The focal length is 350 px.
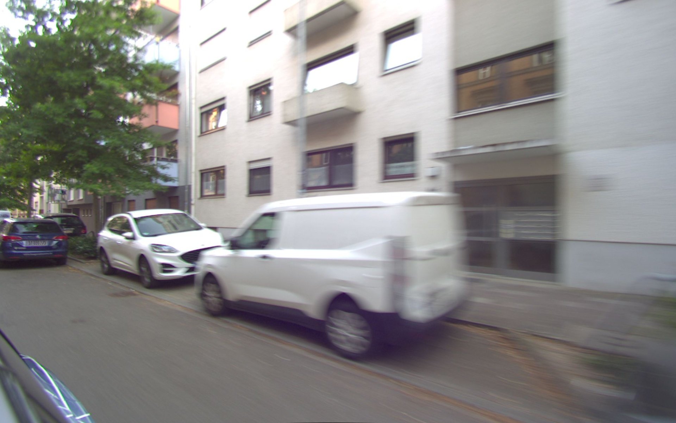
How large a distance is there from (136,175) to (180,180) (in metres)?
3.32

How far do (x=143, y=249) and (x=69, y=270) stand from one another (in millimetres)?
4070

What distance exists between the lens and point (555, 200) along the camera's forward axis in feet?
22.0

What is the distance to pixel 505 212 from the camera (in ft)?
23.3

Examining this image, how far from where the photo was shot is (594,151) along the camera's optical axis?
246 inches

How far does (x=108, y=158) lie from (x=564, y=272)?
44.2 feet

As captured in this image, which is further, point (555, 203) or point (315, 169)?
point (315, 169)

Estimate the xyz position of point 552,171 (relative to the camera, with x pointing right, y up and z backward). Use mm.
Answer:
(4205, 713, -6728)

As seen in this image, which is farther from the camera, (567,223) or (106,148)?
(106,148)

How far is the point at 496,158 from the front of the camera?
7384 mm

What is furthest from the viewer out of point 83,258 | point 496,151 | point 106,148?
point 106,148

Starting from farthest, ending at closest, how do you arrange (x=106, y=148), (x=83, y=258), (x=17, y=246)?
(x=106, y=148)
(x=83, y=258)
(x=17, y=246)

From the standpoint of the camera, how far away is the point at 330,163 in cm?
1059

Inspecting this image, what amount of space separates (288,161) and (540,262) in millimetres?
7749

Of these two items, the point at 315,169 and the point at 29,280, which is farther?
the point at 315,169

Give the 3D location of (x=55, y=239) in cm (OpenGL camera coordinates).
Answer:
(-849, -88, -1077)

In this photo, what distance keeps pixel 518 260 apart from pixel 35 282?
34.0 feet

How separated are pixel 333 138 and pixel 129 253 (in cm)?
609

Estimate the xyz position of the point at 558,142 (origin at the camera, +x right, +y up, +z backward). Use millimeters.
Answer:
(4136, 1193, -6420)

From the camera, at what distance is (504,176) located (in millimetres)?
7287

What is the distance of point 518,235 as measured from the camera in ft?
23.3

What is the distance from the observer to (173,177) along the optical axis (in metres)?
14.6

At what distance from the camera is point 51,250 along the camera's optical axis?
10.6 m
